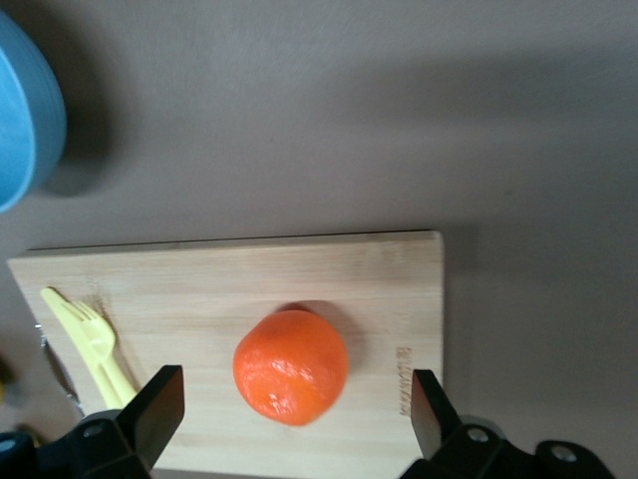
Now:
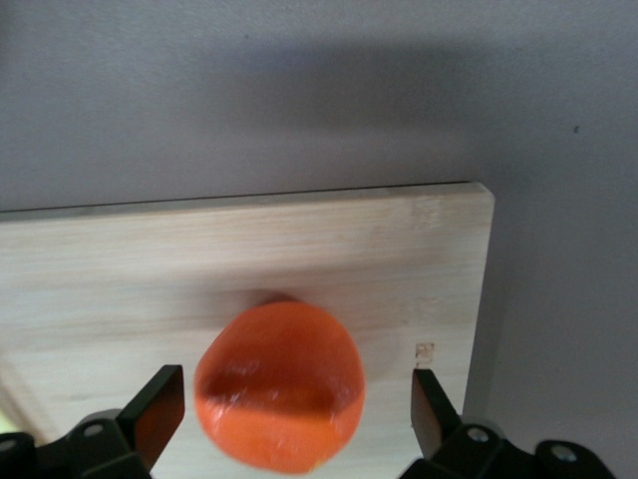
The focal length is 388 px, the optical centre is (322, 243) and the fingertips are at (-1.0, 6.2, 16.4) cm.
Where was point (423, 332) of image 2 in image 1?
[400, 339]
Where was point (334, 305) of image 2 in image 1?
[332, 315]
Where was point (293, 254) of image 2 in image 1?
[302, 278]
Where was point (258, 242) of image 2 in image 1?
[279, 269]
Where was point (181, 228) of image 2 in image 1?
[231, 258]
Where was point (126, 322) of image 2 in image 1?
[196, 318]
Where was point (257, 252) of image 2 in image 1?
[278, 276]
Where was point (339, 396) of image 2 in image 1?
[321, 374]
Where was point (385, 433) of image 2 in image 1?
[379, 417]
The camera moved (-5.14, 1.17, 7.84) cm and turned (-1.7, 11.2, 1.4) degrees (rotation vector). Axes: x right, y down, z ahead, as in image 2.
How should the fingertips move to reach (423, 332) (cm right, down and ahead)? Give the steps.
In image 1: (400, 339)
Lens distortion: small
With the camera's turn undone = (400, 339) rotated by (1.7, -11.2, -1.4) degrees = (325, 324)
Disparity in x = 325 − 423 = -98 px
Pixels from centre = 325 − 322 = 3 px
Depth = (focal length × move right − pixels from centre × move ahead) / disparity = (388 × (-5.14) − 3 × 7.84) / (-98) = (-1994.32 − 23.52) / (-98) = -2017.84 / (-98) = 20.6 cm
Right of the camera = (x − centre x) × depth / focal length = (423 − 322) × 20.6 / 388 = 5.4 cm
Down from the camera = (y − centre y) × depth / focal length = (332 − 243) × 20.6 / 388 = 4.7 cm
From the fingertips = (right, down, depth) − fingertips = (5.4, 4.7, 20.6) − (-1.0, 6.2, 16.4) = (6.4, -1.5, 4.2) cm
If I closed now, would that point be between the fingertips? no
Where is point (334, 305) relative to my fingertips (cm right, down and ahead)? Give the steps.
In image 1: (332, 315)
Lens distortion: small
With the camera's turn undone = (332, 315) rotated by (1.7, -11.2, -1.4) degrees = (257, 305)
Disparity in x = 257 − 334 = -77 px
Pixels from centre = 257 − 322 = -65 px
Depth = (focal length × move right − pixels from centre × move ahead) / disparity = (388 × (-5.14) − (-65) × 7.84) / (-77) = (-1994.32 − (-509.6)) / (-77) = -1484.72 / (-77) = 19.3 cm
Right of the camera = (x − centre x) × depth / focal length = (334 − 322) × 19.3 / 388 = 0.6 cm
Down from the camera = (y − centre y) × depth / focal length = (305 − 243) × 19.3 / 388 = 3.1 cm
From the fingertips = (right, down, depth) − fingertips = (0.6, 3.1, 19.3) − (-1.0, 6.2, 16.4) = (1.6, -3.1, 2.9) cm
If I closed now, would that point be between the fingertips? no
